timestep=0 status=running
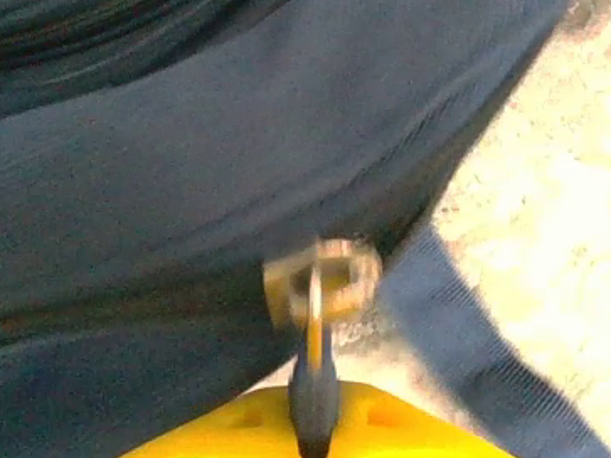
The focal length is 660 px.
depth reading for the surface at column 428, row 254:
8.5 in
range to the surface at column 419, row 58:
4.8 in
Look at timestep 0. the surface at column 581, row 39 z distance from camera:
10.6 in
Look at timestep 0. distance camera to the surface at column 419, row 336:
8.1 in
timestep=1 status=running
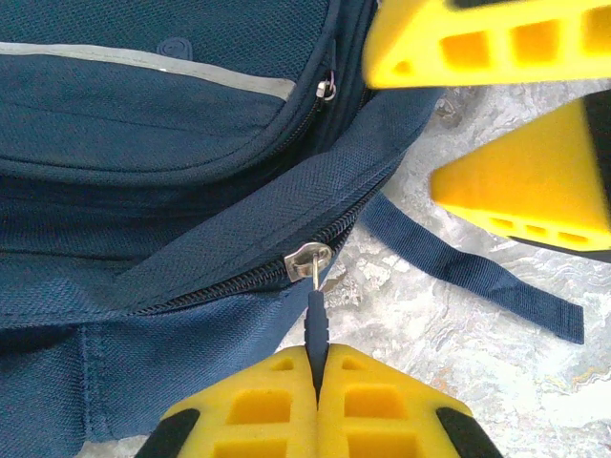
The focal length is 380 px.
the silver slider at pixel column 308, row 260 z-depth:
4.4 in
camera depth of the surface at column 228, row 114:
5.8 in
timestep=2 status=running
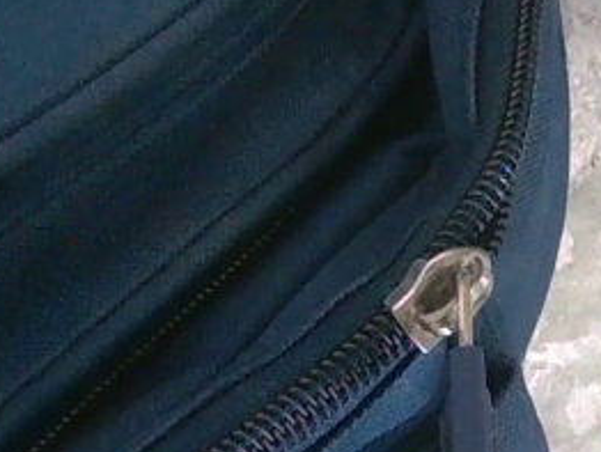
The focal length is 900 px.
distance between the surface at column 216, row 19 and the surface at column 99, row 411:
2.4 in
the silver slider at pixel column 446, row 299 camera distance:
4.0 in
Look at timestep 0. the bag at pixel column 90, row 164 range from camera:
4.6 in
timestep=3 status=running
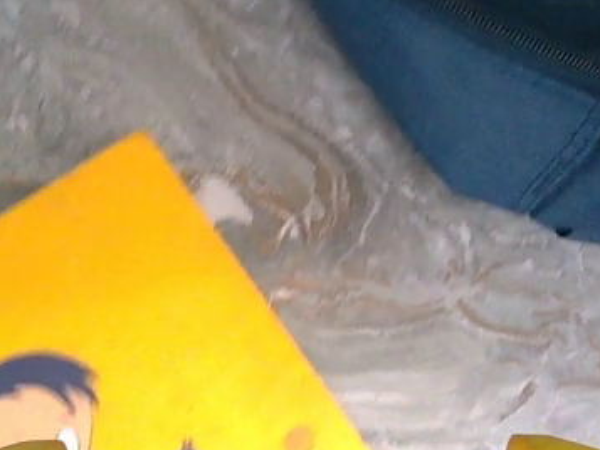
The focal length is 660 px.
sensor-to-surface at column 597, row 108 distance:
8.1 in
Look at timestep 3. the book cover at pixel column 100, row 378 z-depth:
7.0 in
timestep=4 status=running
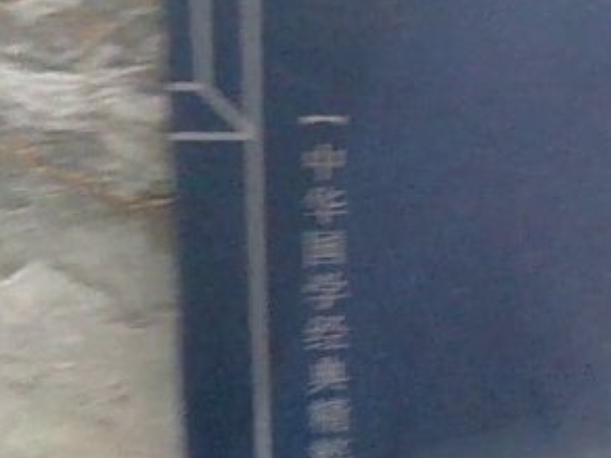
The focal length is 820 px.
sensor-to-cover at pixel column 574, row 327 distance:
4.1 in
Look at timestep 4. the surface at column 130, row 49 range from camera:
4.2 in
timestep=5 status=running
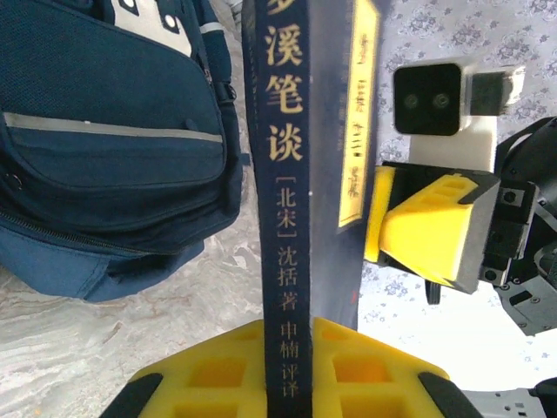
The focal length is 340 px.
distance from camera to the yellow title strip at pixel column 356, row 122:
5.4 in
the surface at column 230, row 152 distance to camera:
17.3 in
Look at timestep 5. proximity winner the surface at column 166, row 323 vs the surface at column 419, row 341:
the surface at column 166, row 323
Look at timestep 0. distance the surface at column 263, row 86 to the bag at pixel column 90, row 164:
1.3 in
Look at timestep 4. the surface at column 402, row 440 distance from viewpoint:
4.0 in
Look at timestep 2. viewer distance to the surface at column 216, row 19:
5.6 in
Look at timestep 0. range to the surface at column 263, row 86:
4.8 in
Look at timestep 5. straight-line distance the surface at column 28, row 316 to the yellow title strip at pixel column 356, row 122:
10.9 in
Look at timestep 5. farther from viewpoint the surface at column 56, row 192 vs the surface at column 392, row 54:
the surface at column 392, row 54
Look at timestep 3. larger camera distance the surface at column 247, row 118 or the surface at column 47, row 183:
the surface at column 247, row 118
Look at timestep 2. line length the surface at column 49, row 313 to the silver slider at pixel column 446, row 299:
2.6 in
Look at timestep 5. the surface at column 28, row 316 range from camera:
10.1 in
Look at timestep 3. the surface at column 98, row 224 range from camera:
7.2 in
